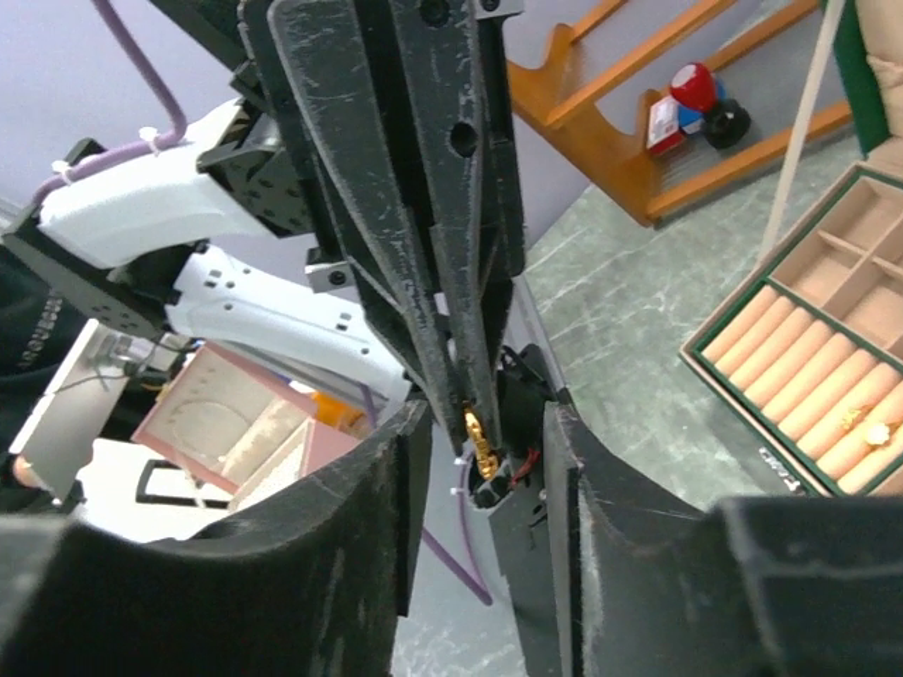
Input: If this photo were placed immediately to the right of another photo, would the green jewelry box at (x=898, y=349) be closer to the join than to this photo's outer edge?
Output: no
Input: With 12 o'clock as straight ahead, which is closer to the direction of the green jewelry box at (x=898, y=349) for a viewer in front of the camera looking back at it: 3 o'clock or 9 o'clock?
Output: 9 o'clock
